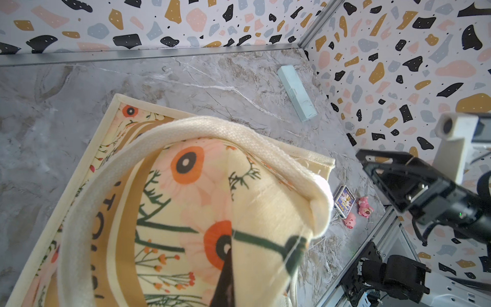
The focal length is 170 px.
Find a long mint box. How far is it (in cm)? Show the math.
Pixel: (296, 92)
Endpoints: (283, 65), (310, 118)
Apparent size = sqrt((310 - 283)^2 + (118 - 65)^2) = 59 px
Actual size ≈ 19.9 cm
Depth = focal length * actual size / apparent size = 170 * 19.9 / 59 = 57.3 cm
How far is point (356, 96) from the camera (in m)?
0.69
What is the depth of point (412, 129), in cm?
59.8
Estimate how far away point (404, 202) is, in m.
0.24
